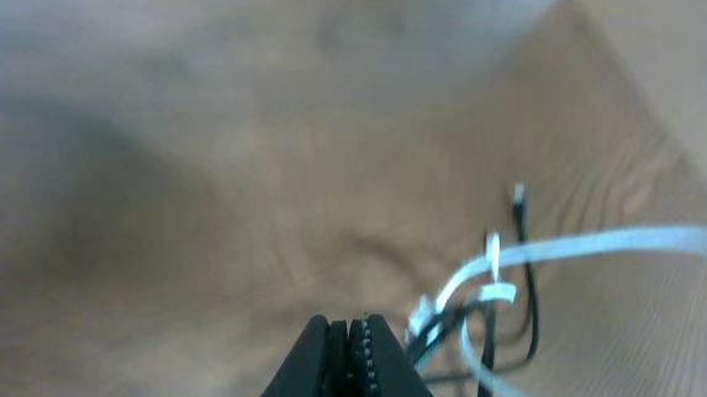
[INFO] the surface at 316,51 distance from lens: 12.6 inches
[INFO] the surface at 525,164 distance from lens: 15.6 inches
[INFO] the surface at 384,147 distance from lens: 12.3 inches
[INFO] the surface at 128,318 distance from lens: 7.4 inches
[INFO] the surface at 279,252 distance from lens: 9.3 inches
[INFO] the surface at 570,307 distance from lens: 13.5 inches
